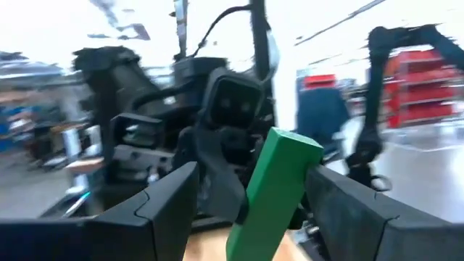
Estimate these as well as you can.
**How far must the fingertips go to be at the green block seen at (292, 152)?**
approximately 0.020 m

